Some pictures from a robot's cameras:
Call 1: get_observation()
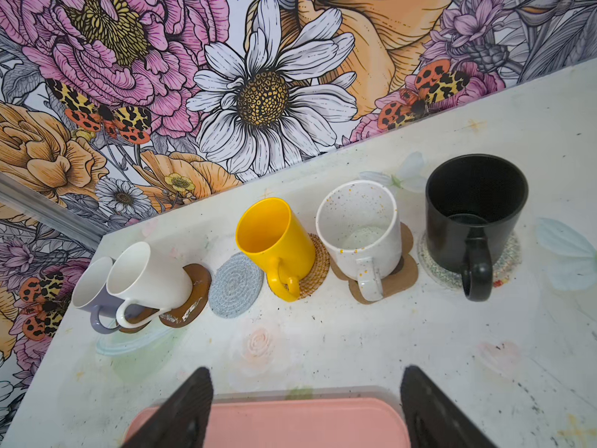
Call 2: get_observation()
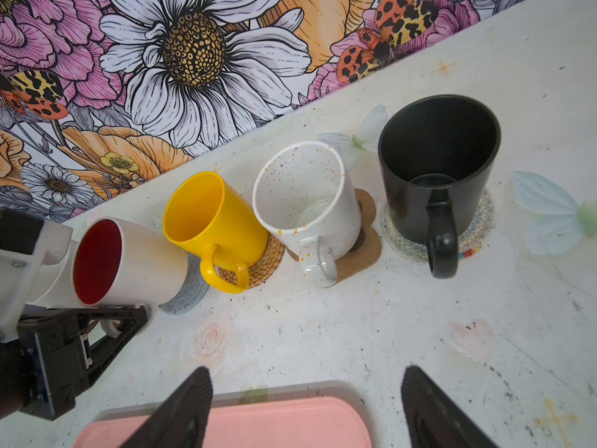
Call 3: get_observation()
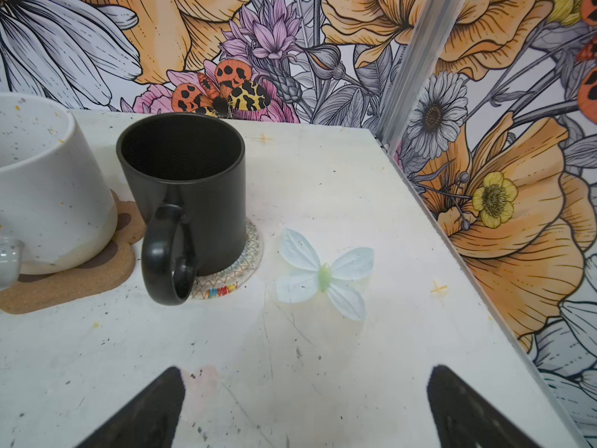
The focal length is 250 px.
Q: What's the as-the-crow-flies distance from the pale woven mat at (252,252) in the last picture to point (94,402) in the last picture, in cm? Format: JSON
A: {"answer_cm": 15}
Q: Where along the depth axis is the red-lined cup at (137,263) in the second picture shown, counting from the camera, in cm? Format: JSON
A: {"answer_cm": 25}
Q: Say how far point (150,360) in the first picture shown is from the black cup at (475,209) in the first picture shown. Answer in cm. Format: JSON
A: {"answer_cm": 52}
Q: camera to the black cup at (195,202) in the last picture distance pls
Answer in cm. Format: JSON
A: {"answer_cm": 16}
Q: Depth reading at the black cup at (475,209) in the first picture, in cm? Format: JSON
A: {"answer_cm": 29}
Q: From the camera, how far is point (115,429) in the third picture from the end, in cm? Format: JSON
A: {"answer_cm": 37}
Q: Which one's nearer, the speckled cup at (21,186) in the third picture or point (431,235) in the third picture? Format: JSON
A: {"answer": "speckled cup at (21,186) in the third picture"}
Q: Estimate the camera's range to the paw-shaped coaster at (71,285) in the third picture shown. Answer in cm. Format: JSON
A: {"answer_cm": 20}
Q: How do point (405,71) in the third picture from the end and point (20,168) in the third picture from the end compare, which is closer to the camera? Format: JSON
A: {"answer": "point (405,71) in the third picture from the end"}
